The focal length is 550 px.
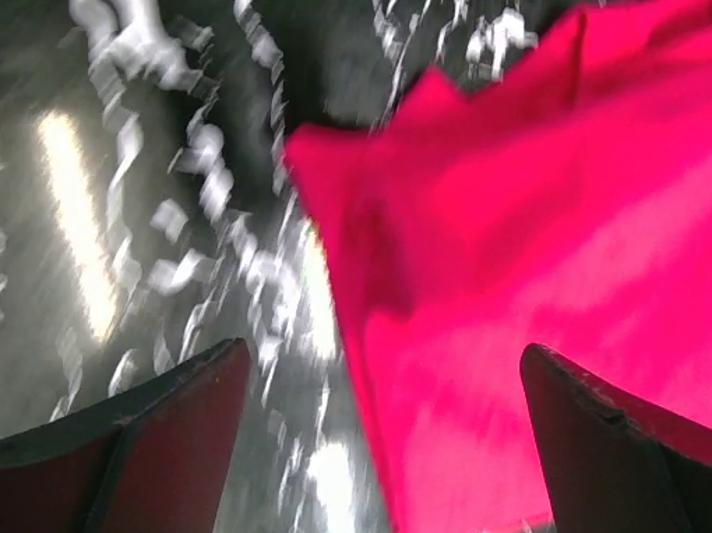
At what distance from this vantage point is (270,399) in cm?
23.8

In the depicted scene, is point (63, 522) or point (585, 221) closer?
point (63, 522)

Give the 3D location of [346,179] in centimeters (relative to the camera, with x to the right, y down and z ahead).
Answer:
(-0.3, -3.0, 19.0)

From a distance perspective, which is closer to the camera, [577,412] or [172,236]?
[577,412]

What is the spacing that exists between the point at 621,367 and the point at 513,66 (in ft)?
0.473

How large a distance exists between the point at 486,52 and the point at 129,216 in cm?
14.3

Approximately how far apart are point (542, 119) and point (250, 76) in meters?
0.107

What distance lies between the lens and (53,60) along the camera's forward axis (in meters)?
0.173

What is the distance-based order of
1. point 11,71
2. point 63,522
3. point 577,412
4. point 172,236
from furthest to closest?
point 172,236, point 11,71, point 577,412, point 63,522

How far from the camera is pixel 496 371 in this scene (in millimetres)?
229

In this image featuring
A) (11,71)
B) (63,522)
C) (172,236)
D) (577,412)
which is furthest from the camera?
(172,236)

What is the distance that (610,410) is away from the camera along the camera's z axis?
9.4cm

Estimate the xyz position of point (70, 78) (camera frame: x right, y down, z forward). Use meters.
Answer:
(-0.088, -0.058, 0.176)

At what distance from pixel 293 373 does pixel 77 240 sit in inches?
3.87

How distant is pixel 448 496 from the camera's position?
0.805ft

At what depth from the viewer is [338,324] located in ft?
0.761

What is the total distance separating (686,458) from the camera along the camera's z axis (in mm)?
70

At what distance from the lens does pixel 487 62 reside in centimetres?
20.5

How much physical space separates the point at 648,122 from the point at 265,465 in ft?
0.722

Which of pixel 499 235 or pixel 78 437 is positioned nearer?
pixel 78 437

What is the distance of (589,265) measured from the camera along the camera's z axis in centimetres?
21.5

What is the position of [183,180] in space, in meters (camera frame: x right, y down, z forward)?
(-0.060, -0.030, 0.195)

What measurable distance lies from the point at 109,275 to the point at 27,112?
0.192 feet
